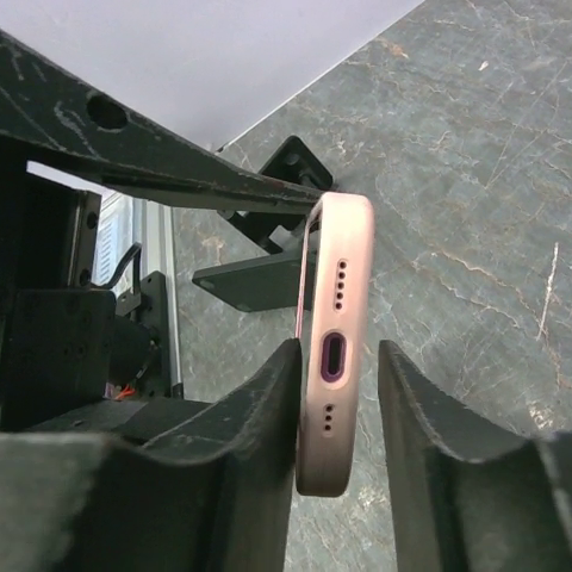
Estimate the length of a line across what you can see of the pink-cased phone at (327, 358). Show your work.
Actual size ≈ 7.0 cm
Edges: (316, 495), (342, 193)
Size in pixels = √((342 − 316)² + (495 − 193)²) = 303 px
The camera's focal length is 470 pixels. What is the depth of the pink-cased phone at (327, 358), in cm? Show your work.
Distance from the camera = focal length × actual size / size in pixels = 470 × 7.0 / 303 = 10.9 cm
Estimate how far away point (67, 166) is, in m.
0.112
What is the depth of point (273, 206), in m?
0.146
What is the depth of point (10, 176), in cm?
11.4
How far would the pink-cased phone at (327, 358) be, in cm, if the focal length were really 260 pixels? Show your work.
Distance from the camera = focal length × actual size / size in pixels = 260 × 7.0 / 303 = 6.0 cm
